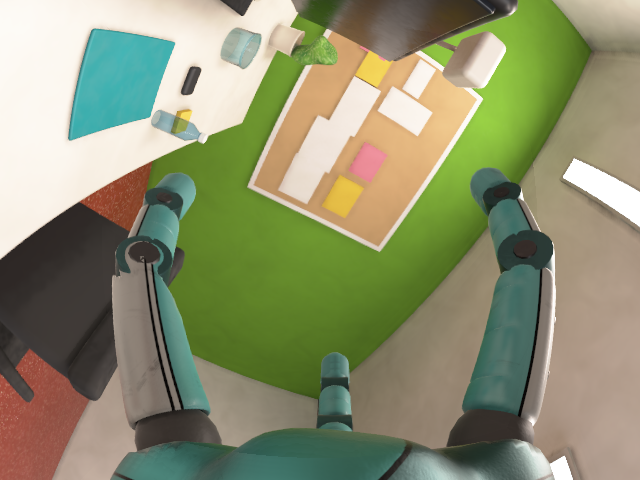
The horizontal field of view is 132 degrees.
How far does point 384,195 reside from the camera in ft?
7.11

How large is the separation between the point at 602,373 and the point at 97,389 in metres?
2.02

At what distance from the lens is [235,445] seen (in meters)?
2.70

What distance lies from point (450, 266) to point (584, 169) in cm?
156.5

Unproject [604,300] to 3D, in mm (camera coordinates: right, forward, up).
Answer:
(1646, 970, -350)

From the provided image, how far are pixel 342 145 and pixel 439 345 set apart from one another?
6.245 ft

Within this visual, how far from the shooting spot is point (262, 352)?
328.5cm

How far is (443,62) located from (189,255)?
2845 millimetres

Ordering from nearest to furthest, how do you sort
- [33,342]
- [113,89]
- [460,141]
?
[33,342], [113,89], [460,141]

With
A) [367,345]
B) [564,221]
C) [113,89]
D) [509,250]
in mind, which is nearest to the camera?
[509,250]

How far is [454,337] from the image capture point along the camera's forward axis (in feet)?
6.89

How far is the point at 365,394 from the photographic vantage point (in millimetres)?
2861

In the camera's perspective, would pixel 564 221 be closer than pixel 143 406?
No

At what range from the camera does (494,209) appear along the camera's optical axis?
8.8 centimetres

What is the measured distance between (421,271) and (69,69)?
9.036 feet

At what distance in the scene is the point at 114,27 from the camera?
0.998 feet

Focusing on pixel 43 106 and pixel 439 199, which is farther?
pixel 439 199

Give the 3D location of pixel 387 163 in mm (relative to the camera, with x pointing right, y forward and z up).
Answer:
(519, 2036, 588)

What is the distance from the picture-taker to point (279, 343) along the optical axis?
316.9 centimetres

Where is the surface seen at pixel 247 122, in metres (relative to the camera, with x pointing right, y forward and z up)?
(-0.555, 1.946, 0.899)

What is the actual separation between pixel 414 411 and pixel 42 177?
2.74 m

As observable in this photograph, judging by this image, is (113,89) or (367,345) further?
(367,345)

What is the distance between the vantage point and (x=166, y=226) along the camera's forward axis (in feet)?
0.29
